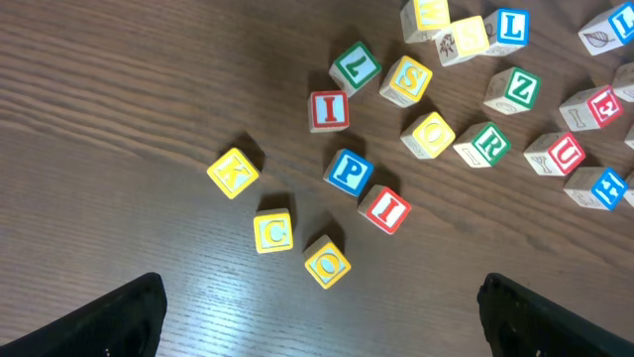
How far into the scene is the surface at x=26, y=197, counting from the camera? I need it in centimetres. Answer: approx. 26.2 cm
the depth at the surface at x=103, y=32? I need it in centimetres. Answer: approx. 26.6 cm
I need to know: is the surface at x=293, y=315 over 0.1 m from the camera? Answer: yes
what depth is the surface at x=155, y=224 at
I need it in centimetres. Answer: approx. 27.6 cm
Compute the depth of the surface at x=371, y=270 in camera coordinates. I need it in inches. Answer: approx. 11.9 in
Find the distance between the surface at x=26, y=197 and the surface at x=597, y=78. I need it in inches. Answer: approx. 21.4 in
